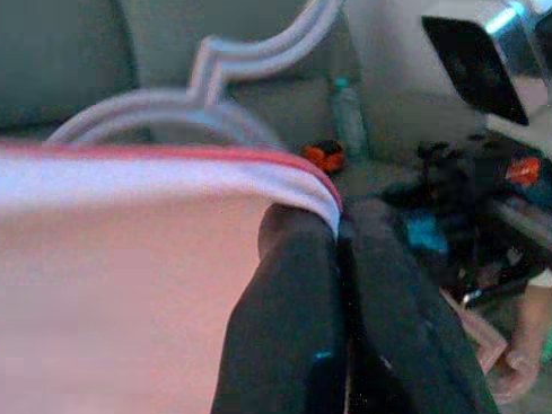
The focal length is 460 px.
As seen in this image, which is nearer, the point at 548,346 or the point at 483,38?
the point at 483,38

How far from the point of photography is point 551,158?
155 mm

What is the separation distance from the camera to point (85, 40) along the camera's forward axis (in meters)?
0.870

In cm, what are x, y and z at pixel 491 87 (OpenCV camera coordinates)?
(7.2, -4.0, 14.8)

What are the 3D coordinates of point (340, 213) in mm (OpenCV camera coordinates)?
(12, 1, 87)

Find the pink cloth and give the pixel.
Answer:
(79, 308)

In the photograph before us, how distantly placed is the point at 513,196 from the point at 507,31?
55 mm

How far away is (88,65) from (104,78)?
0.035m

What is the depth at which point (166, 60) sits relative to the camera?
91.4cm

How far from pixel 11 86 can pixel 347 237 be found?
94.9 centimetres

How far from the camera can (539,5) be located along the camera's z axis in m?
0.123

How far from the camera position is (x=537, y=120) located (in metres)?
0.149

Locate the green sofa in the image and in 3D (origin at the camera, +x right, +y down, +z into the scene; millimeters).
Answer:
[46, 27], at (-427, -335, 855)

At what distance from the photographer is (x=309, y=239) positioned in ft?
0.237

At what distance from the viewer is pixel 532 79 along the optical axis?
0.446 feet

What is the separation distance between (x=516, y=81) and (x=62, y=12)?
925 mm

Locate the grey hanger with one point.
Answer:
[255, 55]

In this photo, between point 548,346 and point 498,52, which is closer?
point 498,52

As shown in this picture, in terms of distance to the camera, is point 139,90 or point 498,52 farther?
point 139,90

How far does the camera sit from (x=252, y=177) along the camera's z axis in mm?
83
